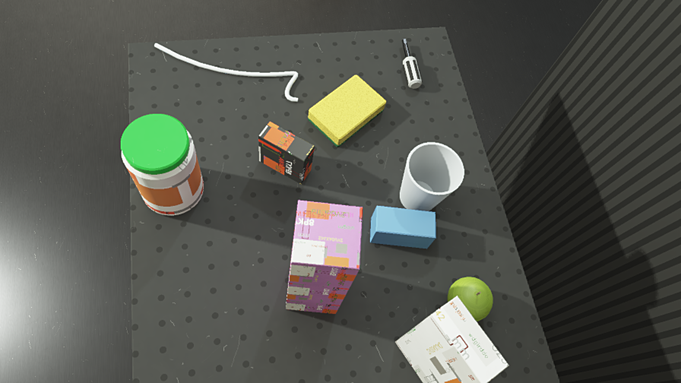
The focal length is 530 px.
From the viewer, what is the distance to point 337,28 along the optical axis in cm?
172.0

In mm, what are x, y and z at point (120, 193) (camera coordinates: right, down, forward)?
(-582, 5, 1391)

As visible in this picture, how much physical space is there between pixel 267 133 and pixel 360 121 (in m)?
0.16

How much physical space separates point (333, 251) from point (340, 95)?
1.227 feet

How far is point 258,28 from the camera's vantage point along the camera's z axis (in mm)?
1680

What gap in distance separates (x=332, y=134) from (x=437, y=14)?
117.1 centimetres

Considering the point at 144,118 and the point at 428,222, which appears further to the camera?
the point at 428,222

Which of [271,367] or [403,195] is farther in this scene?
[403,195]

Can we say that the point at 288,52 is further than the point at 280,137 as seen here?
Yes

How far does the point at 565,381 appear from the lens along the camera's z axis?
1.25 meters

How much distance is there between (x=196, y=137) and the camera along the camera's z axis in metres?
0.81

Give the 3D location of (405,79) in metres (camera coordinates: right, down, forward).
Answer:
(0.111, -0.192, 0.901)

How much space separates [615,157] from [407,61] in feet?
1.48

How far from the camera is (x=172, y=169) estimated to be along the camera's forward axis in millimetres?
638

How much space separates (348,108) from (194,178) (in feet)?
0.88

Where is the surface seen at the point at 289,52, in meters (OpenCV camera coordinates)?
(-0.086, -0.237, 0.896)

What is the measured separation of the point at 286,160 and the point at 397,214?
0.575 feet

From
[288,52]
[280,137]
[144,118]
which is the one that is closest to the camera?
[144,118]

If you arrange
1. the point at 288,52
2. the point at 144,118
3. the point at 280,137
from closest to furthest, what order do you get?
the point at 144,118, the point at 280,137, the point at 288,52

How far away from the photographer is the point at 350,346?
702 mm

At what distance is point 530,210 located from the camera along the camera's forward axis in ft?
4.32

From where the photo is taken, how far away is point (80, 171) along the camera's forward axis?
1.40 metres

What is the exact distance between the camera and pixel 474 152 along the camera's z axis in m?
0.85
